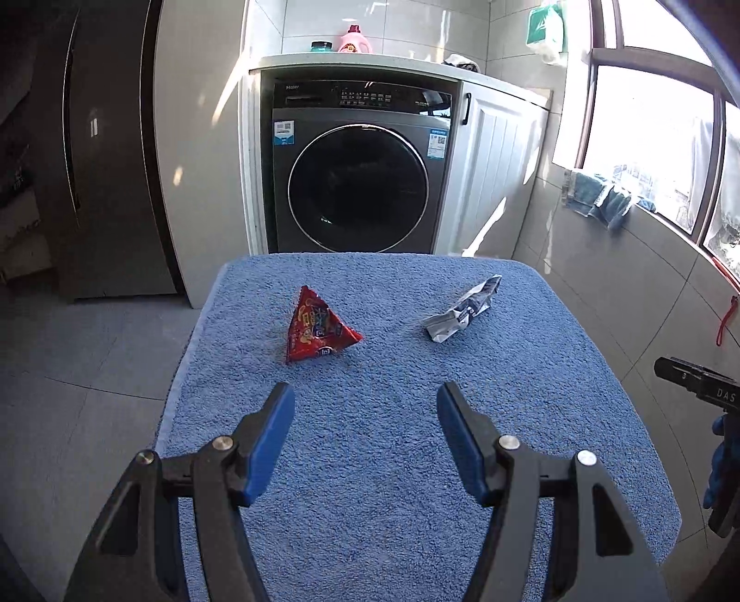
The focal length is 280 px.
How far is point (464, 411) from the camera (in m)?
0.090
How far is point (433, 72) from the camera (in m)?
0.674
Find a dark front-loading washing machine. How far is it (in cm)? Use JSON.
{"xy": [355, 171], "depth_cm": 85.7}
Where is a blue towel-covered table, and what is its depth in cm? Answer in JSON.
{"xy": [370, 464], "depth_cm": 21.8}
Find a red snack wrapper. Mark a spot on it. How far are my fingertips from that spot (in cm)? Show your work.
Where the fingertips would meet: pixel (365, 386), depth ≈ 13.1 cm
Red snack wrapper: pixel (320, 329), depth ≈ 30.6 cm
Ahead = object depth − fingertip depth = 30.6 − 13.1 = 17.5 cm
Right of the fingertips ≈ -5.0 cm
Down from the fingertips ≈ -1.6 cm
Distance = √(ahead² + right² + down²) = √(17.5² + (-5.0)² + (-1.6)²) = 18.3 cm
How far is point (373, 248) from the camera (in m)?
1.043
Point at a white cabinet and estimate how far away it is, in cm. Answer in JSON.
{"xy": [500, 167], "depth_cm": 91.6}
